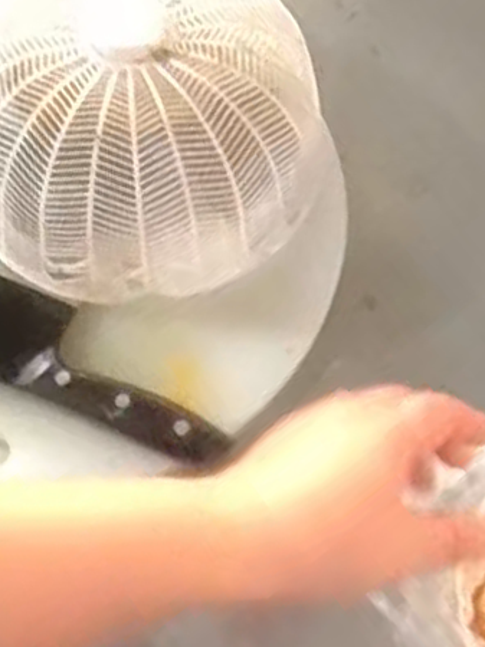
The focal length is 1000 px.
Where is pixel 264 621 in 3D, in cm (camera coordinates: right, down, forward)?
(1.1, 15.6, 54.5)

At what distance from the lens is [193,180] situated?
0.580 m

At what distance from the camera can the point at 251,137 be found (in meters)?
0.590

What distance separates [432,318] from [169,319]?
173 mm

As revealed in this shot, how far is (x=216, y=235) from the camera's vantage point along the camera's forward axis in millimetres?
593

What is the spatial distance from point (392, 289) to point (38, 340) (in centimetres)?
22.7

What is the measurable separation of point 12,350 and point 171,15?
0.215 meters

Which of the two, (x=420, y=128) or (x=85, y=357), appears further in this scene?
(x=420, y=128)

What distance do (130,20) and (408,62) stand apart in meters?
0.251

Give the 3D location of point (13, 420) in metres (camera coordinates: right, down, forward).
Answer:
(-0.130, 0.055, 0.568)

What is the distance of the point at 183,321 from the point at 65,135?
13.1 centimetres

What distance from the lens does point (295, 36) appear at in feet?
1.964

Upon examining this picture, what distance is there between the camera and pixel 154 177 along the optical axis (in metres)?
0.568

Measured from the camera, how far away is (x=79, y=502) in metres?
0.364

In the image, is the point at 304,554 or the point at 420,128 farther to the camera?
the point at 420,128

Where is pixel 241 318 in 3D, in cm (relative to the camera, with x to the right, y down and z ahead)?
(-0.1, -0.3, 60.1)

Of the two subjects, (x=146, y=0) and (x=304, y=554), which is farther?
(x=146, y=0)

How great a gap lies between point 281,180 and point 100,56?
0.437 ft

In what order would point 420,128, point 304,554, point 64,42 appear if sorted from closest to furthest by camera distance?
1. point 304,554
2. point 64,42
3. point 420,128

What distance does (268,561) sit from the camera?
381mm

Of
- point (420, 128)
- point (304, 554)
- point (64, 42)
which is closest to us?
point (304, 554)

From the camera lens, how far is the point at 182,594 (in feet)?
1.240

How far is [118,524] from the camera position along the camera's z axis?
368 mm
